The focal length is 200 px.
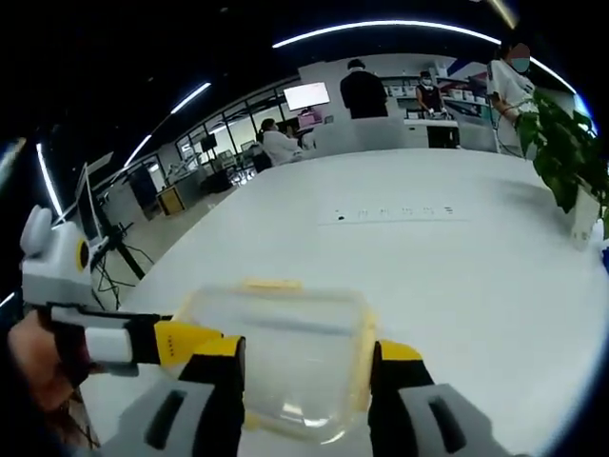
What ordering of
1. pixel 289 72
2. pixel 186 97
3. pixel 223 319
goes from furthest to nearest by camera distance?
pixel 289 72 → pixel 186 97 → pixel 223 319

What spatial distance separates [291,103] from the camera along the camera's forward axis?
2.304m

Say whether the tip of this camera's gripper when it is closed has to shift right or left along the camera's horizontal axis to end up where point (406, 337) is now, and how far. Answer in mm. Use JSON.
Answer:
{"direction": "right", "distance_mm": 86}

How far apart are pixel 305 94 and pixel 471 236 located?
2932 millimetres

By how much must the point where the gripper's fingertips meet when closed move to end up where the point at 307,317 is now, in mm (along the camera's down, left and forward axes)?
(27, 8, 84)

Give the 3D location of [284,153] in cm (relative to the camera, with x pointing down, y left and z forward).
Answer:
(-99.8, 23.6, 206.5)

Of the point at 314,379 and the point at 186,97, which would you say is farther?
the point at 186,97

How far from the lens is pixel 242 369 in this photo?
0.283 ft

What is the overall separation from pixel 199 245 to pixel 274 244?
0.237 m

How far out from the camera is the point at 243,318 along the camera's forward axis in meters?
0.234

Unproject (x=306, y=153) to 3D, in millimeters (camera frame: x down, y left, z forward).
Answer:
(-1009, -19, 2096)

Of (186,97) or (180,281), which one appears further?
(186,97)

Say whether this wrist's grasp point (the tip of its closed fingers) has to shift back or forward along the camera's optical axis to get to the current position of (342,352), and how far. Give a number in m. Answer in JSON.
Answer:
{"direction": "forward", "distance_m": 0.035}

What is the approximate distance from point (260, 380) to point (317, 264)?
0.176 meters

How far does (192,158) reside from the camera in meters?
4.287

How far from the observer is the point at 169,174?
413.8cm

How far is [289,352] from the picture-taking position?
0.177m

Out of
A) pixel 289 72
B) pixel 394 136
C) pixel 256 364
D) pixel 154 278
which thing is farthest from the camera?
pixel 289 72

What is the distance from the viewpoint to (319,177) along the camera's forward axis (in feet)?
1.995

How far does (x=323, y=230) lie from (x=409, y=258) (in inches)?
6.28

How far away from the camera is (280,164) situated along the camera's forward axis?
214.2 cm

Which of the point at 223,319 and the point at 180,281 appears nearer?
the point at 223,319

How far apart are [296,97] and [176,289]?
2.890 meters

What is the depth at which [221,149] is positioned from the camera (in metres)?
4.754

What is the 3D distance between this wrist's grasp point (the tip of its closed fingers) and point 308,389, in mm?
65

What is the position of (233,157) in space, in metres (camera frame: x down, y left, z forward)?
(-2.124, 1.771, 4.410)

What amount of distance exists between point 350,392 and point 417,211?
310mm
